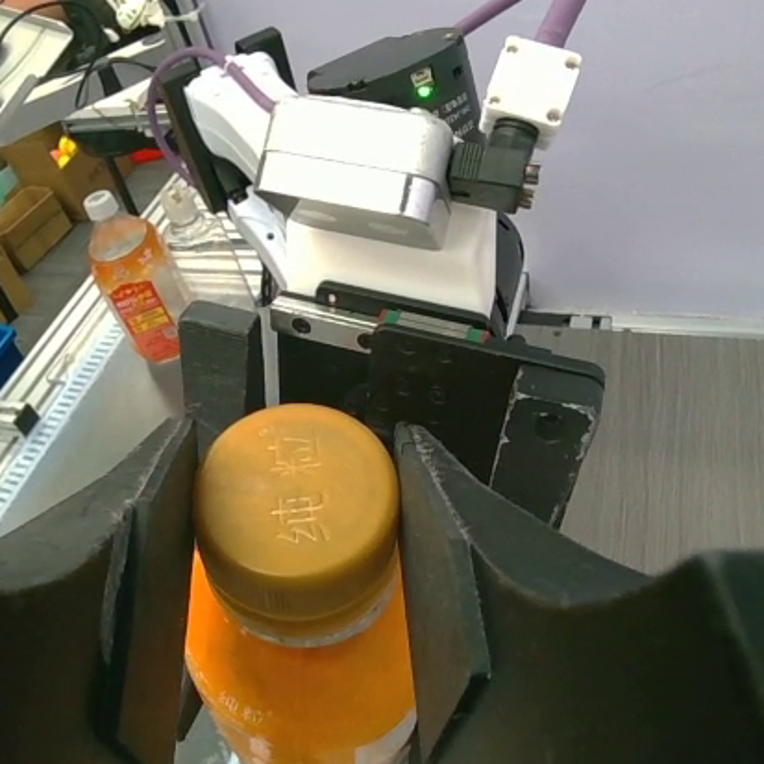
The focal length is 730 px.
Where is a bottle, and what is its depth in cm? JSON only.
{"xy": [134, 269], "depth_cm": 74.8}
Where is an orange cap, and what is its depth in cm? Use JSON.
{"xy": [298, 485], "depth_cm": 12.7}
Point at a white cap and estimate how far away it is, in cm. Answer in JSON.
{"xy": [100, 204], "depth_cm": 73.3}
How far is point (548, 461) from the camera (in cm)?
17.7
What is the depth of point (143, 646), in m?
0.094
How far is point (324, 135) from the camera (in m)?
0.157
